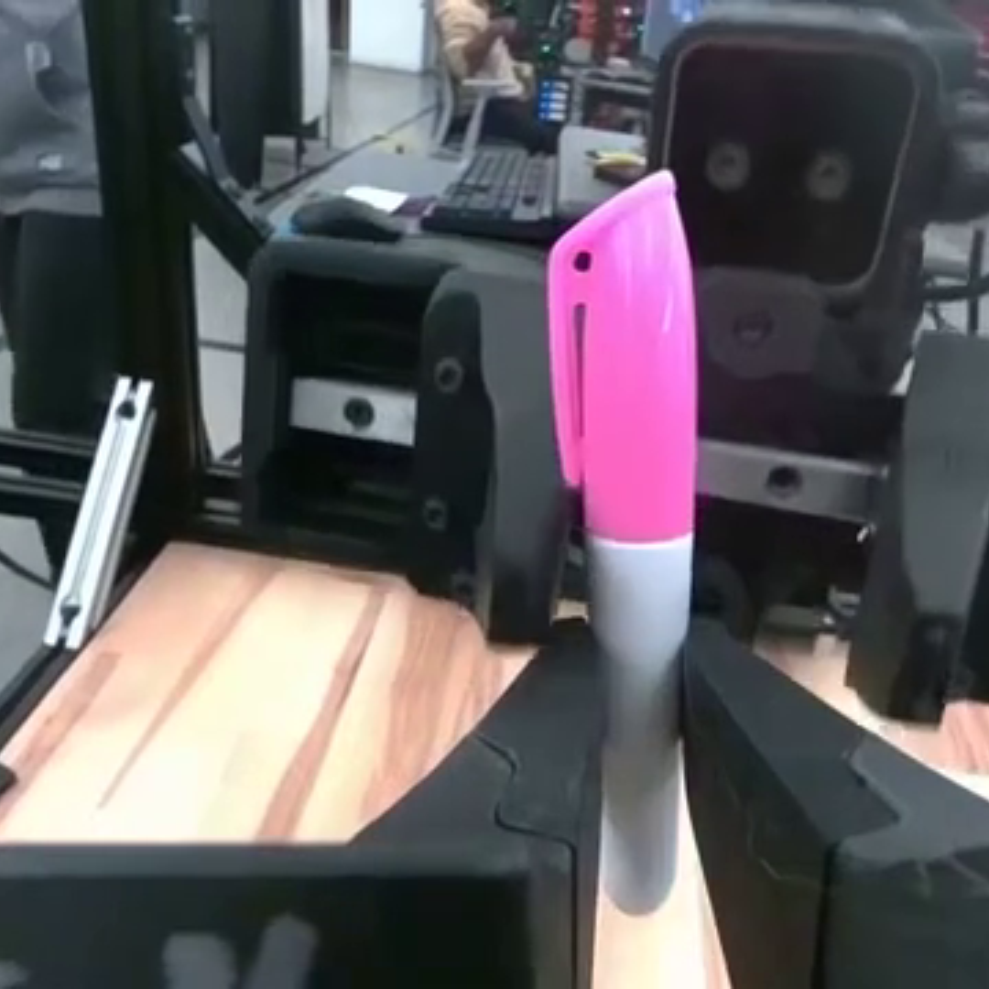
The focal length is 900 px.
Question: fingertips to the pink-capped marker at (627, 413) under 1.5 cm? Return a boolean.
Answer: False

